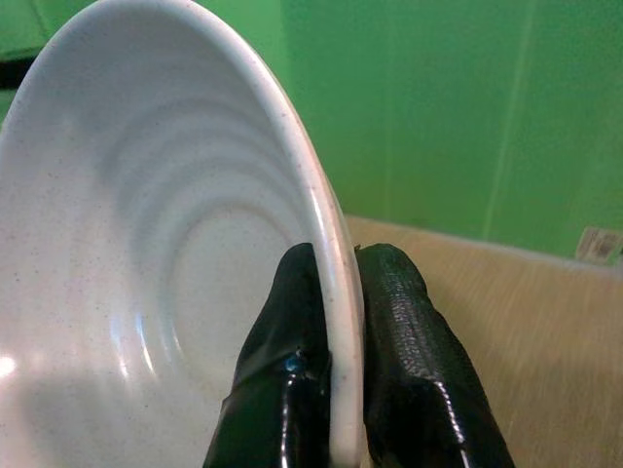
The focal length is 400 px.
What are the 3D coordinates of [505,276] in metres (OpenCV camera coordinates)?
(0.157, 0.038, 0.319)

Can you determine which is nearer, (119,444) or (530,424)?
(119,444)

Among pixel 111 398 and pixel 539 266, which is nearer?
pixel 111 398

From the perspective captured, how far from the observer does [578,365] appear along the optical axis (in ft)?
0.809

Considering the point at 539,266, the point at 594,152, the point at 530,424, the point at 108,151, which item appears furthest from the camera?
the point at 539,266

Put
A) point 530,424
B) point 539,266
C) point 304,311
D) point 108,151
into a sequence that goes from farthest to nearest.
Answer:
point 539,266
point 530,424
point 108,151
point 304,311

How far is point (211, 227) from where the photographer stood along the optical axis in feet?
0.448

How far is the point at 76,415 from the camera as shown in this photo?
144mm

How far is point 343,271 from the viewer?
6.1 cm

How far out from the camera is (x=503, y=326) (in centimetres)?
27.9

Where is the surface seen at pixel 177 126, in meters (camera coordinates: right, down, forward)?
(-0.043, -0.033, 0.126)

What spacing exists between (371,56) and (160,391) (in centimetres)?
26.5

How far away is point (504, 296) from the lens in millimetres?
301

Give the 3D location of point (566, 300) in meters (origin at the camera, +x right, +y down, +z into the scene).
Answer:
(0.188, 0.052, 0.291)

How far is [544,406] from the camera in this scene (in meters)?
0.227

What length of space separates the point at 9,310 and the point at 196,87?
0.112m

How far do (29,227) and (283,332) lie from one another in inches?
5.11

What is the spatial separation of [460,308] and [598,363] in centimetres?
8.7

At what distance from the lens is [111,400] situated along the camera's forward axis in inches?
5.78

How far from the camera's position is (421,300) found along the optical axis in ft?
0.223

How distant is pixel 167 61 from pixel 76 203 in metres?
0.072

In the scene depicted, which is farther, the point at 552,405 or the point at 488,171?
the point at 488,171

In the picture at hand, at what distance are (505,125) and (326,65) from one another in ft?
0.477
